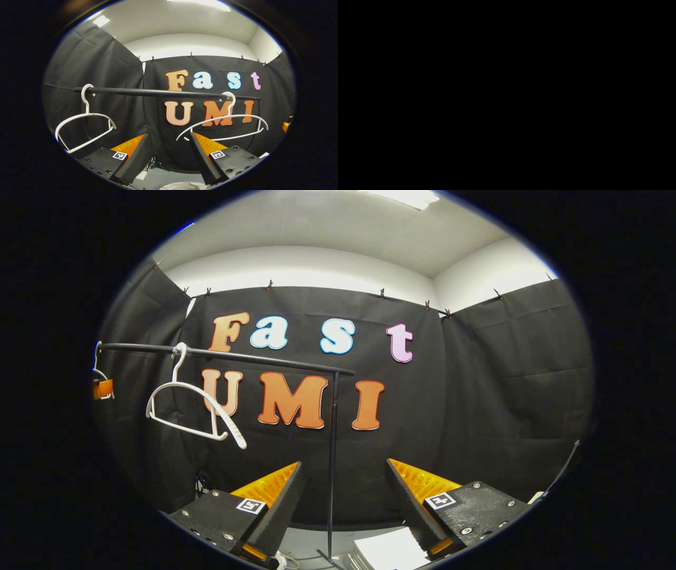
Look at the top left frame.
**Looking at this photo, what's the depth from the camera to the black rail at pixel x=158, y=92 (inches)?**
Estimated at 8.6 in.

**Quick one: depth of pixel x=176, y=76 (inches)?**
Estimated at 42.1 in.

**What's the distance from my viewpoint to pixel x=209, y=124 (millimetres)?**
Maybe 794 mm.

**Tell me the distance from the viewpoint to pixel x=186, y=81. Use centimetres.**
Maybe 100.9 cm.

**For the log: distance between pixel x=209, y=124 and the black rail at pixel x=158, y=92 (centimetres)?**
roughly 81.8 cm

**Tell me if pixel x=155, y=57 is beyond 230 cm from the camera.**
no

